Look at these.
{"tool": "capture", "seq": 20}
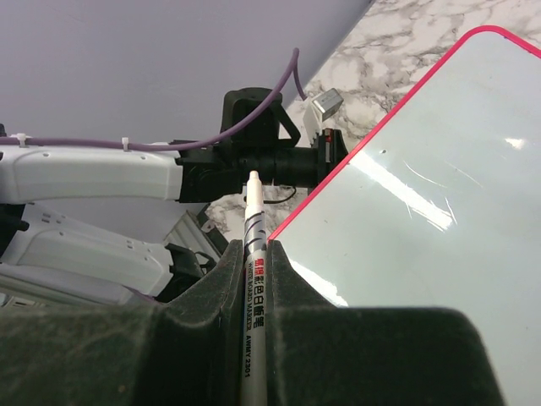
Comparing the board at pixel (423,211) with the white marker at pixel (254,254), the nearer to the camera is the white marker.
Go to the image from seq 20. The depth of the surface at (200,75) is 68.6 centimeters.
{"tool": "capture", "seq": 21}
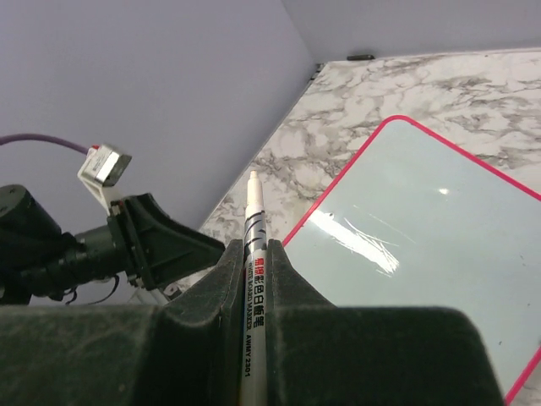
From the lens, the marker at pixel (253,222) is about 15.0 centimeters away.
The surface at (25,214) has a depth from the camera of 30.5 centimeters.
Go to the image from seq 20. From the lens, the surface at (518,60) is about 30.9 centimeters away.
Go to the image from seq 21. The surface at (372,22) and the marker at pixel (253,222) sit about 75.5 centimeters from each other.
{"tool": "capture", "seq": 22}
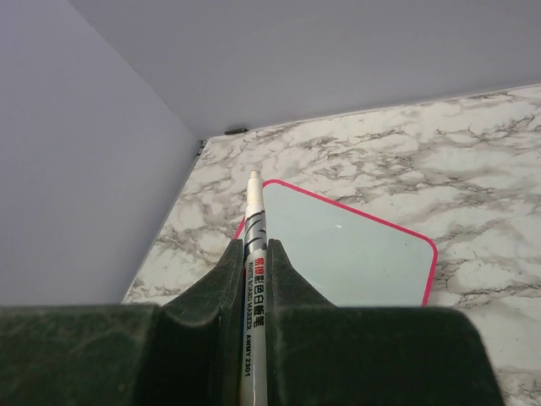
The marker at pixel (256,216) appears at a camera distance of 15.2 centimeters.
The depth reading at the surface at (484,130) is 58.4 centimeters.
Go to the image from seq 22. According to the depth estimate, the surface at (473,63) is 60.1 centimeters from the camera.
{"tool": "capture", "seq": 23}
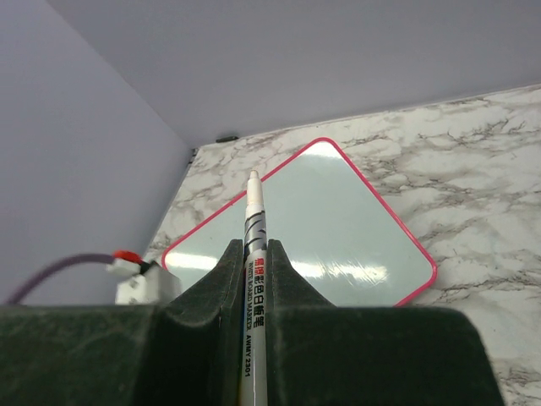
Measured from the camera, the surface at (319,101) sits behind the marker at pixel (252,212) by 63.0 centimeters.
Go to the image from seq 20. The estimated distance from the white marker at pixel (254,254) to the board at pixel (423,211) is 23.8 centimeters.
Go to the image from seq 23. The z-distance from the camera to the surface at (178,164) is 104.2 centimeters.
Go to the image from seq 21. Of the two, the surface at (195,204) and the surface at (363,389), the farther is the surface at (195,204).
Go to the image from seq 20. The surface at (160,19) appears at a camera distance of 60.6 centimeters.
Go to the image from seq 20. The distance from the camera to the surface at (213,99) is 72.1 centimeters.
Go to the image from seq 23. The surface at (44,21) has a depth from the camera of 73.5 centimeters.
